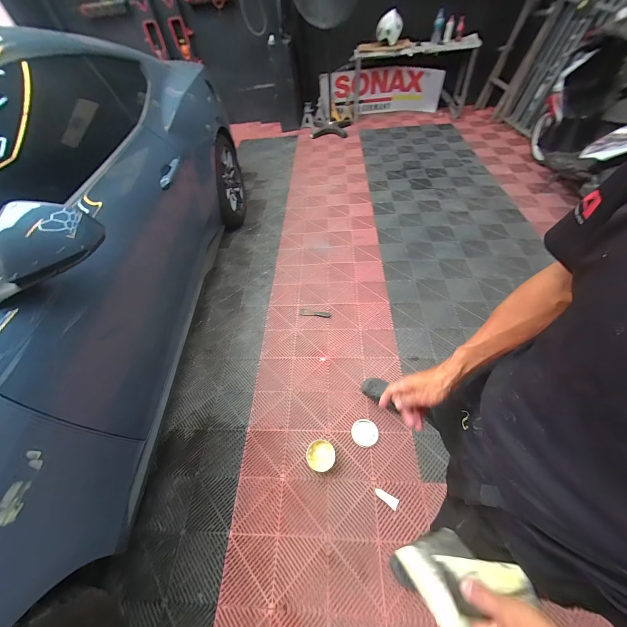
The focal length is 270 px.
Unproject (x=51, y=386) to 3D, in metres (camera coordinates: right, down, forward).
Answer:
(-1.399, 0.393, 1.427)

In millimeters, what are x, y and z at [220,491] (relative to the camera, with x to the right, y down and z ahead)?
(-415, 789, 1186)

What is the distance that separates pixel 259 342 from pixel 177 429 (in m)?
0.615

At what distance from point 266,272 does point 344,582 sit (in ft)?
5.796

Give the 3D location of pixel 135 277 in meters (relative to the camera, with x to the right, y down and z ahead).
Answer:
(-1.253, -0.257, 1.884)

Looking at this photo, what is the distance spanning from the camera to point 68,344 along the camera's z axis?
1589mm

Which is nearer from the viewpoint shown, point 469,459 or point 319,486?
point 469,459

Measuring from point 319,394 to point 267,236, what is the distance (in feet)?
4.957

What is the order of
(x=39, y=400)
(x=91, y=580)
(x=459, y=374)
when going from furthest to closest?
(x=39, y=400) > (x=91, y=580) > (x=459, y=374)

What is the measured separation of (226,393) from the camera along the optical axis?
4.772 feet

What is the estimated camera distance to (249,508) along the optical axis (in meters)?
1.137

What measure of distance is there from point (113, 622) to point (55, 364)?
1232 mm

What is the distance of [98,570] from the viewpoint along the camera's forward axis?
3.102 feet

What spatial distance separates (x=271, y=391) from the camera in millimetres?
1438

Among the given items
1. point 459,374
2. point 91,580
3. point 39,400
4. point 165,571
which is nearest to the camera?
point 459,374

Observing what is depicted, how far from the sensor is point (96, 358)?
1662 millimetres

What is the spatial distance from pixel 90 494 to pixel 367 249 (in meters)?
2.054

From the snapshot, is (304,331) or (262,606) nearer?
(262,606)

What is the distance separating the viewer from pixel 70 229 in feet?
2.468

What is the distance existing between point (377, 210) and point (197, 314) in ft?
5.922

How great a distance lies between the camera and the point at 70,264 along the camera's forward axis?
0.725 m

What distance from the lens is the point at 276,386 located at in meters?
1.456

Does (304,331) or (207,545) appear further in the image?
(304,331)
